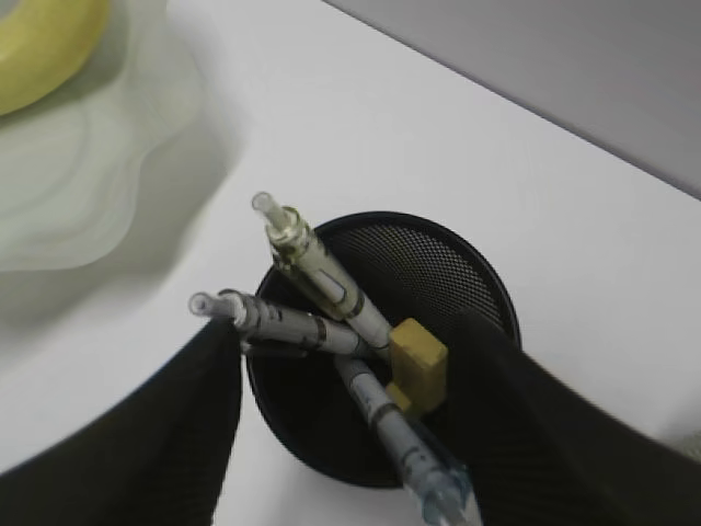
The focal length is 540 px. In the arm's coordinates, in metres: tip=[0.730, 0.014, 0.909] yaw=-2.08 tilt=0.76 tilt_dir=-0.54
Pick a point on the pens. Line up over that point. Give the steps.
Pens: at (317, 273)
Spot straight below the gripper: (338, 378)
Offset right in the image ≈ -0.007 m
Offset up in the image ≈ 0.027 m
Image right, in the arm's axes = (cos(yaw), sin(yaw)) = (cos(-2.08), sin(-2.08)) = (-0.487, -0.873)
Image up, in the arm's axes = (-sin(yaw), cos(yaw)) = (0.873, -0.487)
Move = offset right × image right + offset up × image up = -0.007 × (-0.487, -0.873) + 0.027 × (0.873, -0.487) = (0.027, -0.007) m
Goal = tip + move = (0.730, 0.014) + (0.027, -0.007) = (0.757, 0.007) m
Distance to move = √(0.027² + (-0.007)²) = 0.028 m
Lined up to begin with (within 0.02 m)? 0.028 ≥ 0.02, so no
